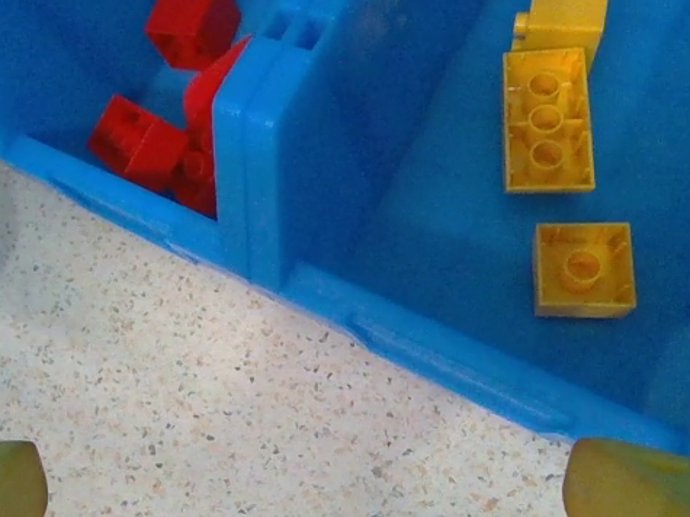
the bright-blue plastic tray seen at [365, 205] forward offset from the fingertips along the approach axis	160 mm
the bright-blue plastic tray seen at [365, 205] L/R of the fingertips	right
